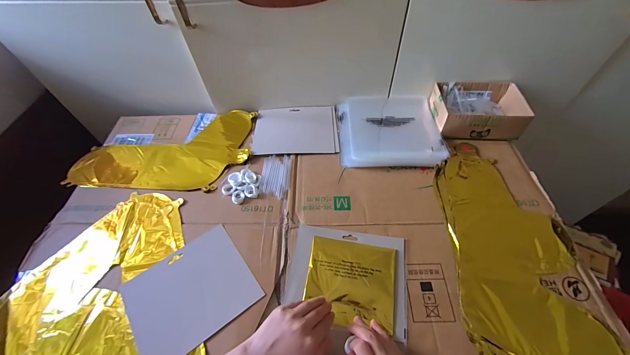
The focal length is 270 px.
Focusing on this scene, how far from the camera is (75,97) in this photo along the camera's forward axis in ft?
2.877

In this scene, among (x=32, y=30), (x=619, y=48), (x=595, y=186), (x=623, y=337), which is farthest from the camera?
(x=595, y=186)

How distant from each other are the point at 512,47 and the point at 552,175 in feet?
2.817

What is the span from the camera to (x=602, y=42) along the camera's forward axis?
0.585 meters

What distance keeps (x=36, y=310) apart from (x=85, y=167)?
0.320 metres

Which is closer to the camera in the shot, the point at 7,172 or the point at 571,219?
the point at 7,172

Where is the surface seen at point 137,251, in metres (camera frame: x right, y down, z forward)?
(-0.329, 0.137, 0.509)

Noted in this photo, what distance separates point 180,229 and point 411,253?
43.6cm

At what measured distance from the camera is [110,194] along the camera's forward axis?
59.3 cm

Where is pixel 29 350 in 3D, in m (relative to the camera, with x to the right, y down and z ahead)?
(-0.439, 0.266, 0.423)

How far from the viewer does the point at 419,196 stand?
55.5 centimetres

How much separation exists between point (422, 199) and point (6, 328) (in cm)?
76.1

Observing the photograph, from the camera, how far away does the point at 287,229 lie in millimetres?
524

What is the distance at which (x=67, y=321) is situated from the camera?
449mm

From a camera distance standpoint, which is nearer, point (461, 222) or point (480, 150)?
point (461, 222)

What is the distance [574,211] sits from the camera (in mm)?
1167

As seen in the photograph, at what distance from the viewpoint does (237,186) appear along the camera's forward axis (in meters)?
0.577

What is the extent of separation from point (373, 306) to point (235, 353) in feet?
0.705

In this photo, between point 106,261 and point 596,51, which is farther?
point 596,51

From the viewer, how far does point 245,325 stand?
0.431 m

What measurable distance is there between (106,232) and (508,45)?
0.991 m

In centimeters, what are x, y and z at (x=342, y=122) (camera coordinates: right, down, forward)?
(6.9, -13.7, 68.1)

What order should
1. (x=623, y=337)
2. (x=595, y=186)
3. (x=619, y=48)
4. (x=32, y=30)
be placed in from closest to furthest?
(x=623, y=337) → (x=619, y=48) → (x=32, y=30) → (x=595, y=186)
